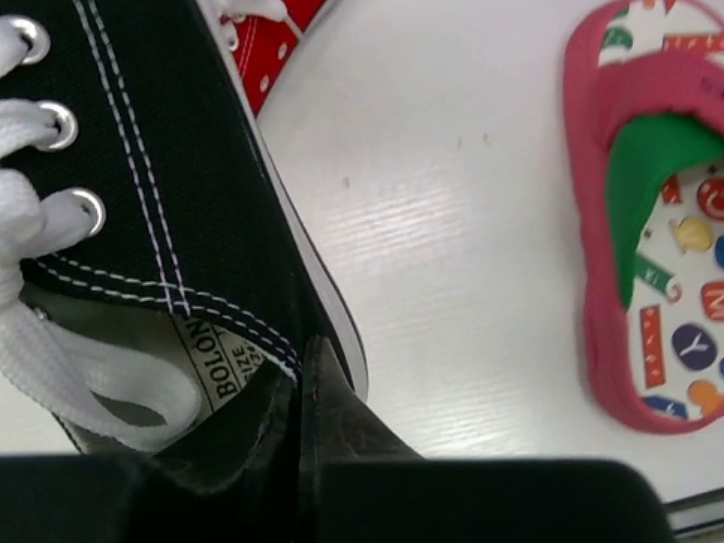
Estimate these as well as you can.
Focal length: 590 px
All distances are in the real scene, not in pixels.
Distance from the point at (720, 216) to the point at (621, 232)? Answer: Straight line: 2.9 inches.
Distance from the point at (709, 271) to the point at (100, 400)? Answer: Straight line: 13.2 inches.
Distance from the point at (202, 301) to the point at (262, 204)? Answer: Straight line: 1.1 inches.
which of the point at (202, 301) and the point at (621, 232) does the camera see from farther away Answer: The point at (621, 232), it's more distant.
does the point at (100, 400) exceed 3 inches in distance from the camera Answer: yes
